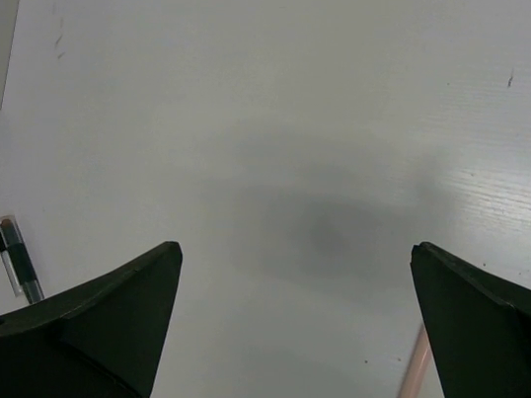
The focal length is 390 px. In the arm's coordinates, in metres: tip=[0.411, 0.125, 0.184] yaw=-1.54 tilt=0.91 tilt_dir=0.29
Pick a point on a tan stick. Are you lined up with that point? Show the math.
Tan stick: pixel (408, 395)
Going straight down, the gripper lands at: (370, 221)
Error right in the picture ≈ 0.031 m
Error up in the picture ≈ -0.149 m
Picture right, in the arm's axes = (cos(yaw), sin(yaw)) = (cos(-1.54), sin(-1.54)) = (0.031, -1.000)
Picture up, in the arm's axes = (-sin(yaw), cos(yaw)) = (1.000, 0.031)
Move = error right × picture right + error up × picture up = 0.031 × (0.031, -1.000) + (-0.149) × (1.000, 0.031) = (-0.148, -0.036) m
New position = tip + move = (0.411, 0.125) + (-0.148, -0.036) = (0.263, 0.089) m
Length of the move = √((-0.148)² + (-0.036)²) = 0.152 m
Lined up (within 0.02 m)? 0.152 ≥ 0.02, so no
